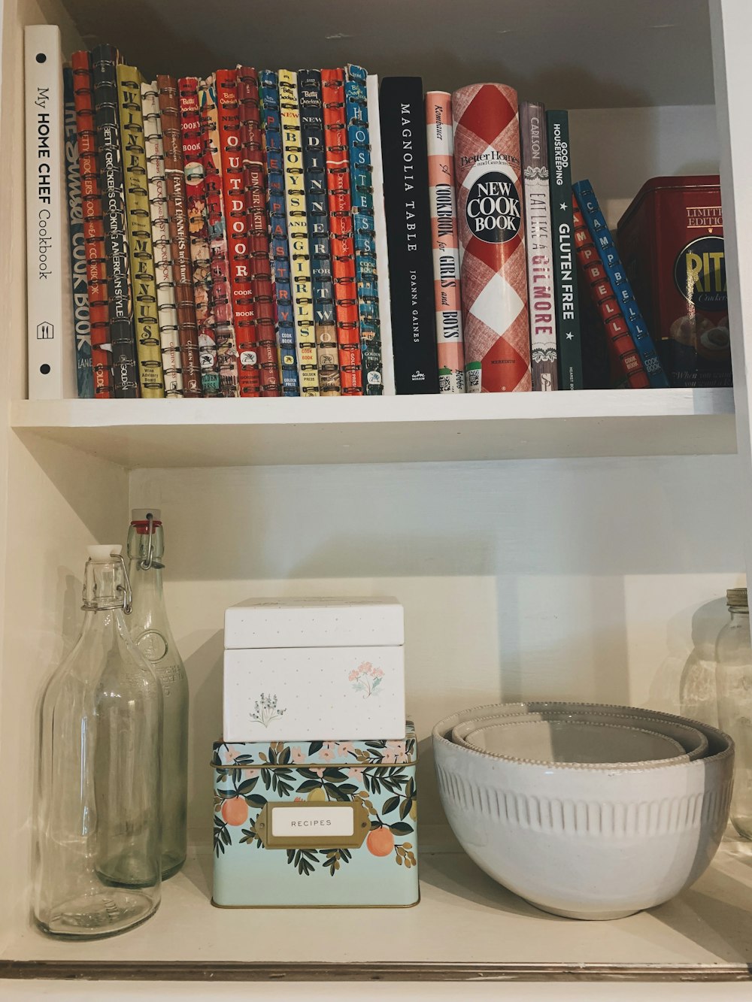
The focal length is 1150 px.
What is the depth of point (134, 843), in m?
0.933
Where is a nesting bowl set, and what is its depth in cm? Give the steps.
Location: (586, 802)
Endpoints: (438, 781), (727, 820)
Span in pixels = sqrt((727 - 438)^2 + (820 - 781)^2) = 292 px
True span ≈ 21.9 cm
Distance from the camera = focal length * true span / span in pixels = 1150 * 21.9 / 292 = 86.2 cm
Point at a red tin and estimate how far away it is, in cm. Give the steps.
Location: (680, 274)
Endpoints: (666, 178), (698, 385)
Span in pixels = sqrt((698 - 666)^2 + (385 - 178)^2) = 209 px
True span ≈ 17.5 cm
Distance from the camera = focal length * true span / span in pixels = 1150 * 17.5 / 209 = 96.3 cm
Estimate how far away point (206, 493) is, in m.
1.133
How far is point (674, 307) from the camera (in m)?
0.957
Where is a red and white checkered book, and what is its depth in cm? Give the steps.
Location: (492, 237)
Endpoints: (483, 83), (501, 390)
Span in pixels = sqrt((501 - 483)^2 + (390 - 83)^2) = 308 px
True span ≈ 24.8 cm
Distance from the camera = focal length * true span / span in pixels = 1150 * 24.8 / 308 = 92.6 cm
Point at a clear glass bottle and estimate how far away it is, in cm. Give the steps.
Location: (101, 772)
Endpoints: (95, 934), (110, 546)
Span in pixels = sqrt((110 - 95)^2 + (934 - 546)^2) = 388 px
True span ≈ 31.3 cm
Distance from the camera = focal length * true span / span in pixels = 1150 * 31.3 / 388 = 92.8 cm
